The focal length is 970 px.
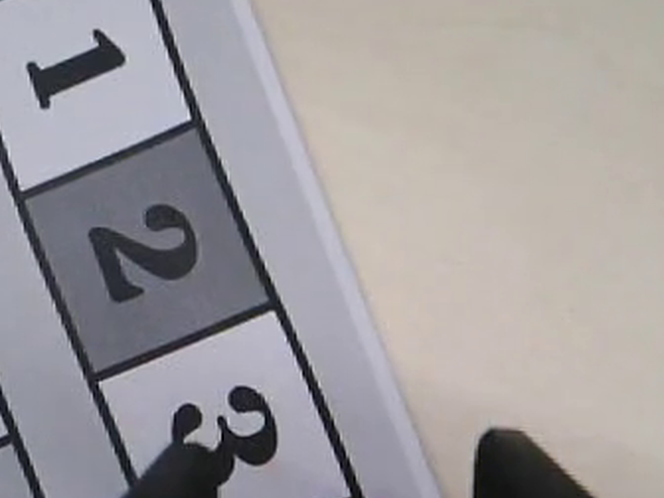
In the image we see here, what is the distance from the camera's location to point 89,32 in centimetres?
22.9

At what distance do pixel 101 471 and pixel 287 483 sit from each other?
4.2cm

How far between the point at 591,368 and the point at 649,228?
0.032m

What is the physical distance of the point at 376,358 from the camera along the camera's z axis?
211 mm

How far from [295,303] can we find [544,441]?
0.061 m

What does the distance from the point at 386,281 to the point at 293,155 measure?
0.036m

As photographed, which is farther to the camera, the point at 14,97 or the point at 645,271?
the point at 14,97

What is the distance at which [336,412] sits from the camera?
0.689ft

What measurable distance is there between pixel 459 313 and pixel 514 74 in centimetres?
5.4

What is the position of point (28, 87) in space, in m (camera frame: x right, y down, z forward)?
(-0.071, -0.038, 0.228)

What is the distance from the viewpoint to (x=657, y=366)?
205mm

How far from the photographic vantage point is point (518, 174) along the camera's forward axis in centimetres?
21.4

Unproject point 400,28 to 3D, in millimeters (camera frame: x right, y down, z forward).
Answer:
(15, -49, 222)

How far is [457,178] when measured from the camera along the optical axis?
0.215 meters

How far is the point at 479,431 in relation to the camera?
20.7 centimetres

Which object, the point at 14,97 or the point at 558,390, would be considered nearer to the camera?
the point at 558,390

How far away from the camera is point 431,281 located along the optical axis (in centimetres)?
21.3

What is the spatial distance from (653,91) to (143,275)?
119 mm

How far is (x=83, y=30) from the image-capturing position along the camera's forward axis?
22.9 cm

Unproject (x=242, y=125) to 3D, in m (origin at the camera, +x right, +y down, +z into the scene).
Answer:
(-0.020, -0.028, 0.222)
